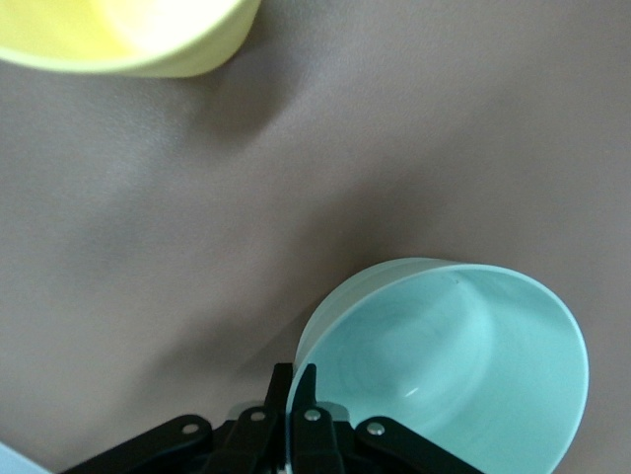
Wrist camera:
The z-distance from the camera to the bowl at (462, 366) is 18.8 cm.
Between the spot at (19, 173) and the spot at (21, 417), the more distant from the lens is the spot at (21, 417).
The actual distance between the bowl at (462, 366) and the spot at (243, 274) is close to 11.7 cm.
